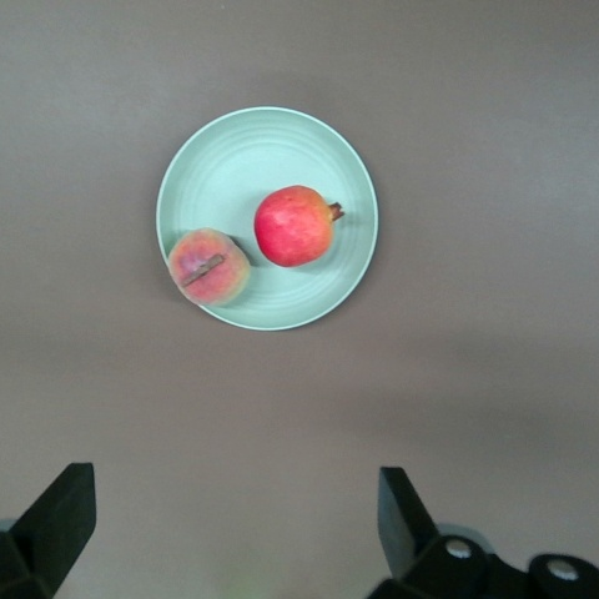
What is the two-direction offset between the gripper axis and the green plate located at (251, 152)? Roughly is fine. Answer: Move 1 cm to the left and 17 cm up.
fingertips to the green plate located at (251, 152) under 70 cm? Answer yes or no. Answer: Yes
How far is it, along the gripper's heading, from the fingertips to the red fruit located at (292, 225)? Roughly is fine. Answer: I'd say 28 cm.
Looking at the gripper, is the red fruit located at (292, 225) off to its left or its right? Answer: The answer is right.
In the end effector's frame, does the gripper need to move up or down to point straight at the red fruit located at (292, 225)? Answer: In the gripper's own frame, the vertical direction toward the red fruit located at (292, 225) is up.
